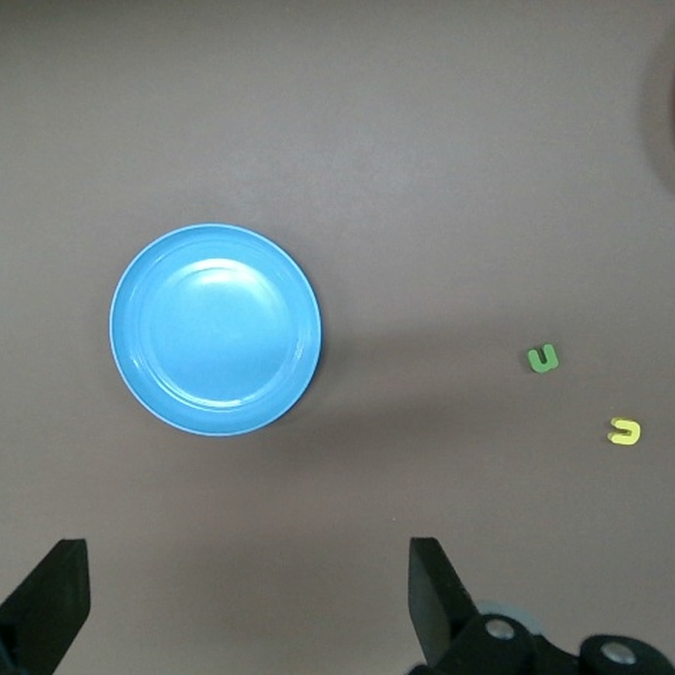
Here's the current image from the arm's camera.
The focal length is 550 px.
In this image, how far are the gripper's fingertips from the blue plate at 215,315? Round it.
Answer: 37 cm
In this image, how far are the gripper's fingertips from the yellow-green u-or-n letter at 540,364? Round it.
Answer: 42 cm
